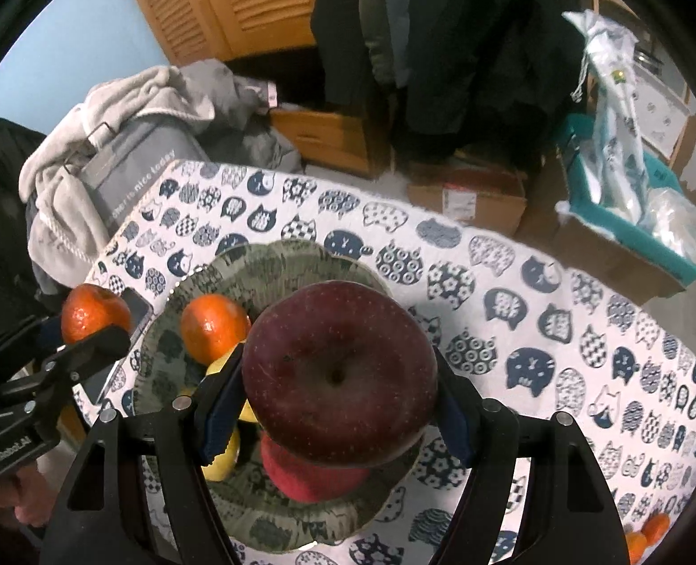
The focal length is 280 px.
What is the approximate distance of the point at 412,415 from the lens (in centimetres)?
7.7

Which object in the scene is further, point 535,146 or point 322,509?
point 535,146

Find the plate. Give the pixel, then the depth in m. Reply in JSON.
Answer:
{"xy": [277, 267], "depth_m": 0.260}

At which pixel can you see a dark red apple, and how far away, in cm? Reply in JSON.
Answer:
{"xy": [339, 383], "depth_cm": 8.0}

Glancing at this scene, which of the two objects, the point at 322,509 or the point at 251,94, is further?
the point at 251,94

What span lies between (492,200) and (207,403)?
601 mm

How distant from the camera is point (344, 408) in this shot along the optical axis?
76 millimetres

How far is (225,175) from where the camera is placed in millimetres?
315

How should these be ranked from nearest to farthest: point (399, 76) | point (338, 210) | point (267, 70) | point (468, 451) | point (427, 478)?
point (468, 451)
point (427, 478)
point (338, 210)
point (399, 76)
point (267, 70)

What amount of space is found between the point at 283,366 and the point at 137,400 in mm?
207

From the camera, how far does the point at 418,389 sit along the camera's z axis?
8.0 cm

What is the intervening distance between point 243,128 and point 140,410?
2.318ft

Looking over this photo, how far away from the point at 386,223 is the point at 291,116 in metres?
0.65

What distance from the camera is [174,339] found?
0.23 m

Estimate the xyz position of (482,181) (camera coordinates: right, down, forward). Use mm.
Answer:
(311, -231, 550)

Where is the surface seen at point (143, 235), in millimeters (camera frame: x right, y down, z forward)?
(-300, -69, 320)

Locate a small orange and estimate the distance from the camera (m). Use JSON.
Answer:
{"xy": [214, 327], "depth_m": 0.191}

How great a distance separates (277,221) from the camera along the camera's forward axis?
281 millimetres

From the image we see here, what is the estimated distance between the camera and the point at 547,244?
37.5 cm

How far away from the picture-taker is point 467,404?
0.248ft
